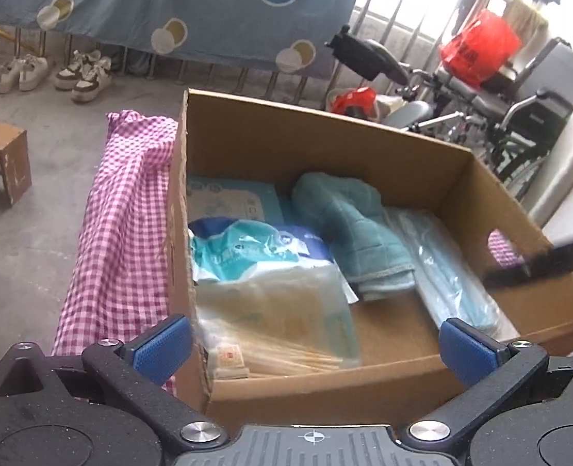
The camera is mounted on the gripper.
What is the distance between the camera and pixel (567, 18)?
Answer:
Approx. 134.2 cm
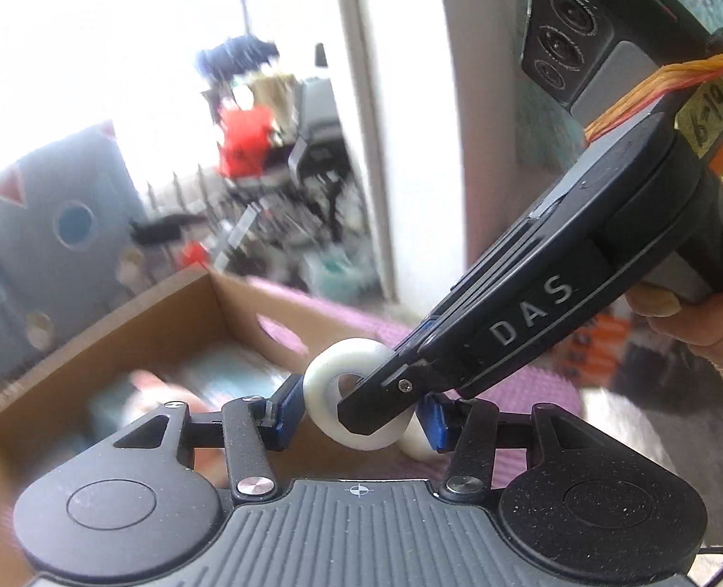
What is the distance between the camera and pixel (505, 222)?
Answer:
Approx. 119.3 cm
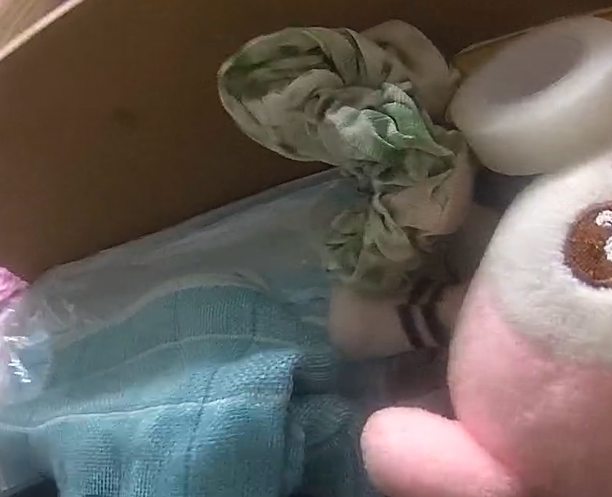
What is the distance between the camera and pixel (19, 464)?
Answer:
Approx. 16.9 cm
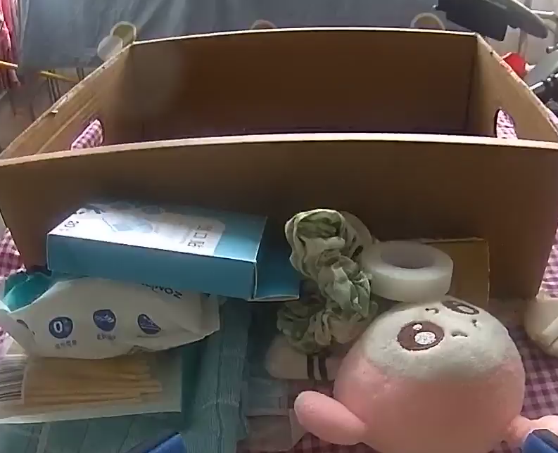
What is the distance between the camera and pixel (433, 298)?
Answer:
Approx. 24.2 cm
